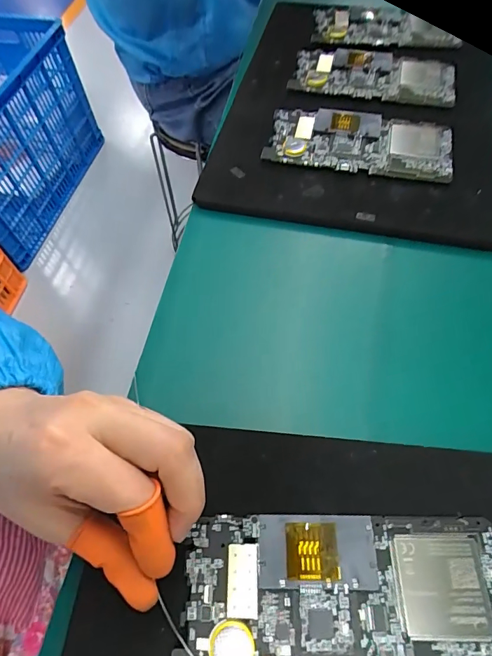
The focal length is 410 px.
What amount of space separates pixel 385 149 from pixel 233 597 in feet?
1.069

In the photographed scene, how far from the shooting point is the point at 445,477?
0.216 meters

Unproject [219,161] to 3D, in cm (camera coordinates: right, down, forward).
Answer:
(-2.2, -13.9, 34.0)

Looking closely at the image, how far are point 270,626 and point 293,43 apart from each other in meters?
0.463

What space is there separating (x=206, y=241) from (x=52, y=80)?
50.83 inches

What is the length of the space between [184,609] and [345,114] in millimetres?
373

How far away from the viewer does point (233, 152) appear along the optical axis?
1.106ft

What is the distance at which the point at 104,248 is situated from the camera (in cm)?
134.3

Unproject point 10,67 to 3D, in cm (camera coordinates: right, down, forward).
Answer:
(-81.2, -89.6, 139.7)

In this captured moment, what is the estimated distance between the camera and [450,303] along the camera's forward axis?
12.74 inches

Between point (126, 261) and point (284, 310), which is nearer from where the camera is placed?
point (284, 310)

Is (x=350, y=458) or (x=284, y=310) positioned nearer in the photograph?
(x=350, y=458)

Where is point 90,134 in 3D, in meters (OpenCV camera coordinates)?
(-0.521, -0.651, 1.362)

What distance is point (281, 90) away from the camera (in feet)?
1.232

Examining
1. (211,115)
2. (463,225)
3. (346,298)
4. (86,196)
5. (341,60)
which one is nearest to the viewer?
(463,225)

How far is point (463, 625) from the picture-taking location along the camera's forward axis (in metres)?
0.181

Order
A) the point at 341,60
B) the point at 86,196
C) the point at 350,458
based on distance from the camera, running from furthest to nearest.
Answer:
1. the point at 86,196
2. the point at 341,60
3. the point at 350,458

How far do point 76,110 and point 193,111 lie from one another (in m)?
0.870

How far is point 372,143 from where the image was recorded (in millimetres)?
332

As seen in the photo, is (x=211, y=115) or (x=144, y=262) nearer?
(x=211, y=115)

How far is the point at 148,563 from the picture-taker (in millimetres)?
172

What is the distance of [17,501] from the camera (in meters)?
0.179

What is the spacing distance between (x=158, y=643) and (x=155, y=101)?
2.398 feet
